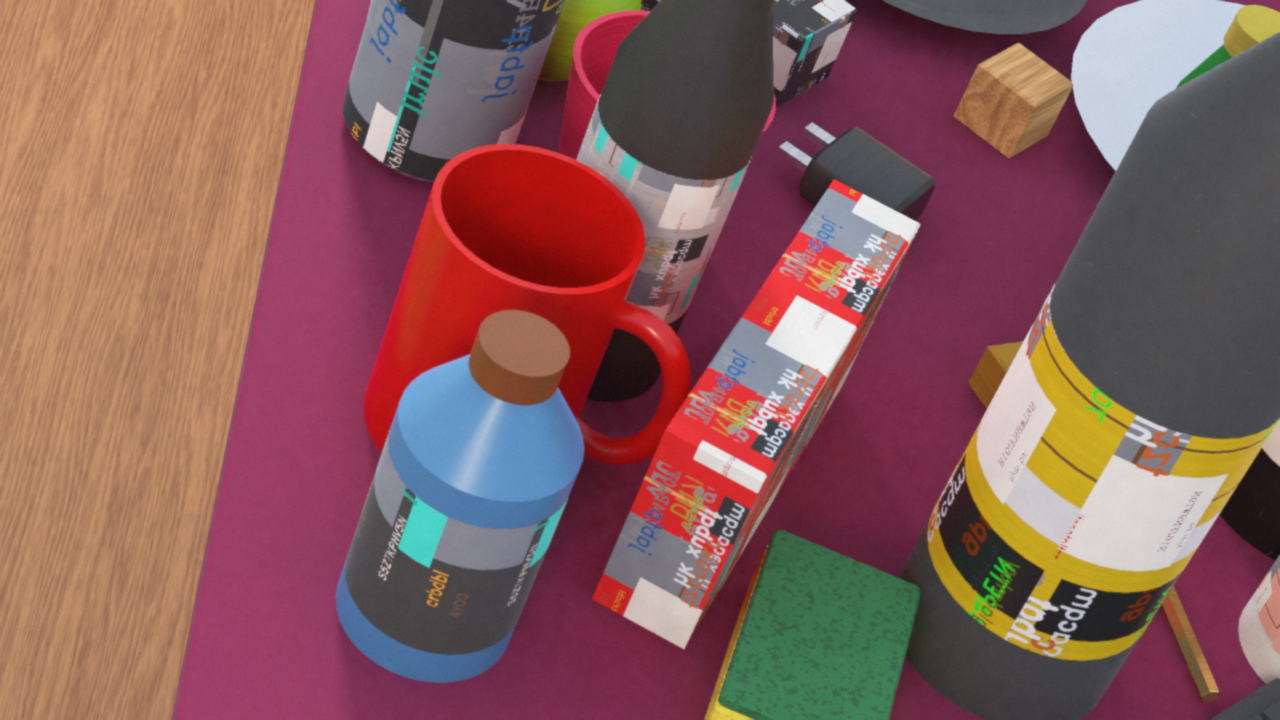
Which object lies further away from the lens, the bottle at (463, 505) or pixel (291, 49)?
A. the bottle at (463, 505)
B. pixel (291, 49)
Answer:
B. pixel (291, 49)
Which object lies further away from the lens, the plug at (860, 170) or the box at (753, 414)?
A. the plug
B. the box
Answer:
A. the plug
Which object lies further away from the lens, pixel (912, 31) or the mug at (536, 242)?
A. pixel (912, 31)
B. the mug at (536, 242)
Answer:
A. pixel (912, 31)
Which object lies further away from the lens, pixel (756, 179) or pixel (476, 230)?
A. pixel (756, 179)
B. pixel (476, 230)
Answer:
A. pixel (756, 179)
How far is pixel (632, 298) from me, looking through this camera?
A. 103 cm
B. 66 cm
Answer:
A. 103 cm
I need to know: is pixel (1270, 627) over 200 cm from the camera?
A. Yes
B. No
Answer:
B. No
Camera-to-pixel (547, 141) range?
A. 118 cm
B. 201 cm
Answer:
A. 118 cm
